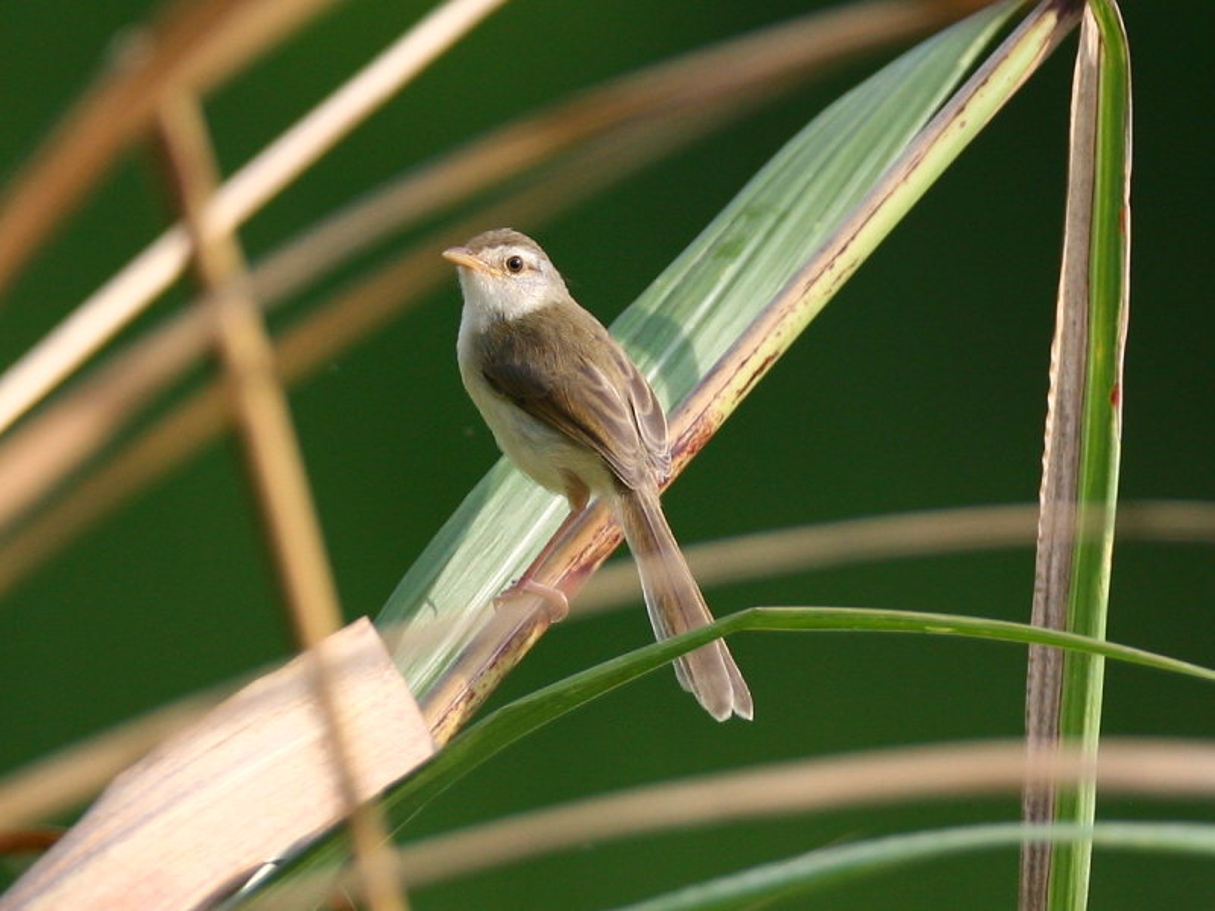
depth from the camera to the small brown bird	0.501 m.
